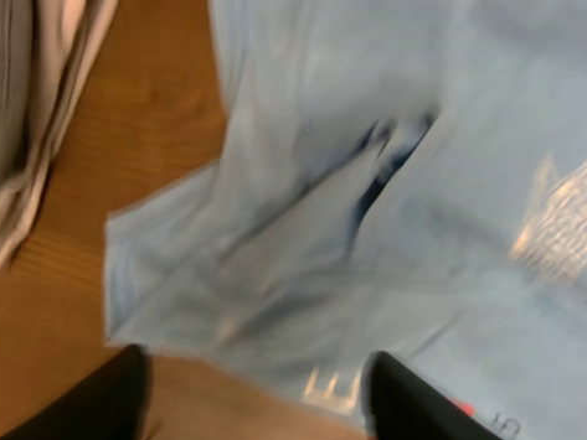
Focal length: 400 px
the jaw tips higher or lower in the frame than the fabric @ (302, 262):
Lower
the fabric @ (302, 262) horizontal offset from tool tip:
Right: 27mm
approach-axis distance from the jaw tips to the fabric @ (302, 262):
152mm
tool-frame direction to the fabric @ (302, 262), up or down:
Down
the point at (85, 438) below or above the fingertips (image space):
Below
